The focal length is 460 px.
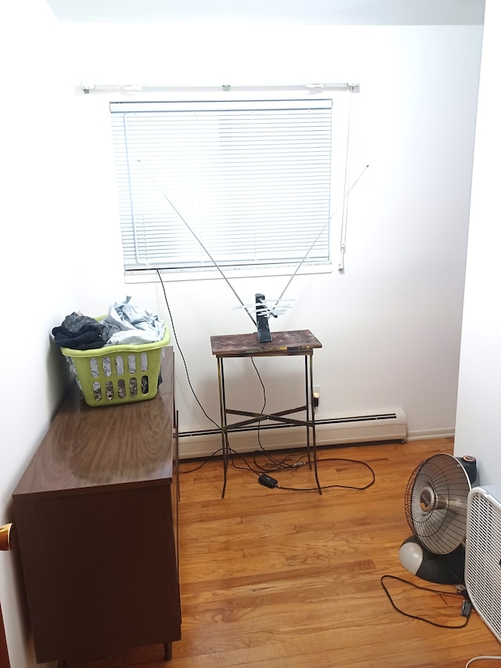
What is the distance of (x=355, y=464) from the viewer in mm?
2658

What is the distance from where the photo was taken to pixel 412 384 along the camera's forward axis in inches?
114

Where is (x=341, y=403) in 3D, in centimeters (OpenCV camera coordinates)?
(56, 43, 285)

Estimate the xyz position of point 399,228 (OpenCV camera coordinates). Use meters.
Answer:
(0.86, -0.61, 2.67)

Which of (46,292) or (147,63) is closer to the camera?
(46,292)

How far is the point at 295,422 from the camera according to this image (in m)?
2.46

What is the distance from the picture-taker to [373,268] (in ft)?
8.86

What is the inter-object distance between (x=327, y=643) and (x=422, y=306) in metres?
1.90

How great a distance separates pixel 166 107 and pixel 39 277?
126 cm

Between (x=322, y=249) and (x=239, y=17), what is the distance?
1.23 metres

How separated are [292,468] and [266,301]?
97cm

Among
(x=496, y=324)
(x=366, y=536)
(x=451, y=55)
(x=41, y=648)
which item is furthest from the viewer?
(x=451, y=55)

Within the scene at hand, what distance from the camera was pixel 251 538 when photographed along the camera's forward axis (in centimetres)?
206

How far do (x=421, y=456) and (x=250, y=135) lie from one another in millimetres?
2079

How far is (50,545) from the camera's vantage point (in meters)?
1.25

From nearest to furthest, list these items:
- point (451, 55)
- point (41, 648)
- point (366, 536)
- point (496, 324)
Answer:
point (41, 648) < point (496, 324) < point (366, 536) < point (451, 55)

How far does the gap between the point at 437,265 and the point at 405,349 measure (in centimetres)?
53

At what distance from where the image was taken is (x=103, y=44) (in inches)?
89.5

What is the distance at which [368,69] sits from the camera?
2.47m

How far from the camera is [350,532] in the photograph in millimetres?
2074

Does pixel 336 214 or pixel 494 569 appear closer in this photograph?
pixel 494 569

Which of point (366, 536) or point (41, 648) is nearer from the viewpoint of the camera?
point (41, 648)

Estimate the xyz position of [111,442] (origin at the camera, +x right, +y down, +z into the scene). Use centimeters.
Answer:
(-44, 35, 147)
